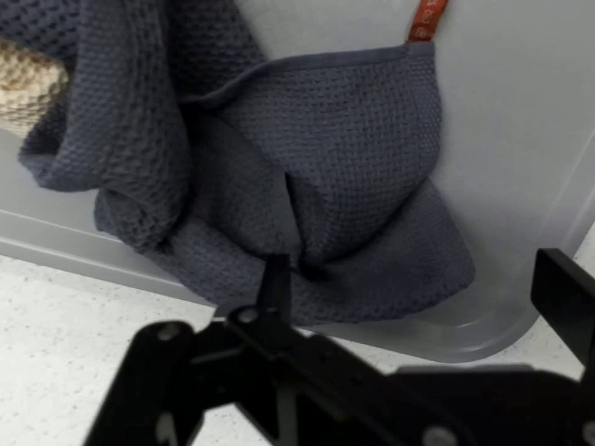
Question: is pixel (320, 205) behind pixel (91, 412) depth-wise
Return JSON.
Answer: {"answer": false}

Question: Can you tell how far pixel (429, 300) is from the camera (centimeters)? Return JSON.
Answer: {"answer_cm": 24.4}

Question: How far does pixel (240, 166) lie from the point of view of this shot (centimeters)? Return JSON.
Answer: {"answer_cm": 24.8}

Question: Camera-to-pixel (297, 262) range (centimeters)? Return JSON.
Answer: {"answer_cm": 25.3}

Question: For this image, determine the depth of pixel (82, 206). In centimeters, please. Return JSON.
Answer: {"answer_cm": 28.3}

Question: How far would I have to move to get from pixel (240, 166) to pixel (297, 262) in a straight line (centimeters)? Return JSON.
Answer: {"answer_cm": 6.2}

